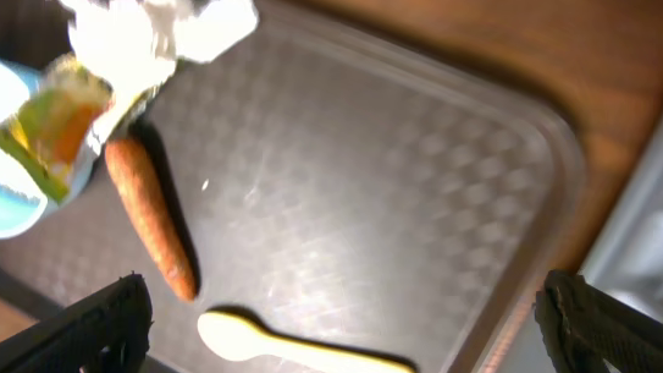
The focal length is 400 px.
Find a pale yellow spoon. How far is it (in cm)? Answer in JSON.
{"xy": [236, 339], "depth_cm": 28.4}
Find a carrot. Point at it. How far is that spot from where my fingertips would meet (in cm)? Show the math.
Where the fingertips would meet: pixel (336, 308), depth ≈ 9.5 cm
Carrot: pixel (130, 168), depth ≈ 26.0 cm
Ahead = object depth - fingertip depth = 26.0 - 9.5 = 16.5 cm
Right of the fingertips ≈ -13.6 cm
Down from the fingertips ≈ -3.1 cm
Distance = sqrt(ahead^2 + right^2 + down^2) = sqrt(16.5^2 + (-13.6)^2 + (-3.1)^2) = 21.6 cm
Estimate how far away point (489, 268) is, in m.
0.240
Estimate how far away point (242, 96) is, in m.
0.259
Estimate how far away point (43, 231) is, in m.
0.318
